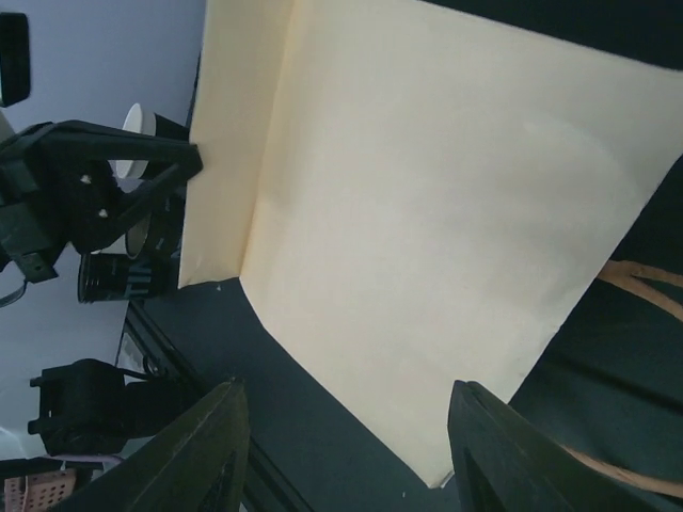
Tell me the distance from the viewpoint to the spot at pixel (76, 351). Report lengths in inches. Approx. 28.6 in.
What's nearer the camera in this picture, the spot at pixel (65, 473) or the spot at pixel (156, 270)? The spot at pixel (156, 270).
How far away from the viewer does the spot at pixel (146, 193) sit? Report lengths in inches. Approx. 9.8 in.
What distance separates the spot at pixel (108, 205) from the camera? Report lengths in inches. Approx. 9.6 in.
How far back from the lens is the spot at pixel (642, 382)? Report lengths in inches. Approx. 7.1 in.
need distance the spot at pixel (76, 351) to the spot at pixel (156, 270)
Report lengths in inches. Approx. 10.8 in.
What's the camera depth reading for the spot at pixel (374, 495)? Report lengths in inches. Approx. 11.1 in.
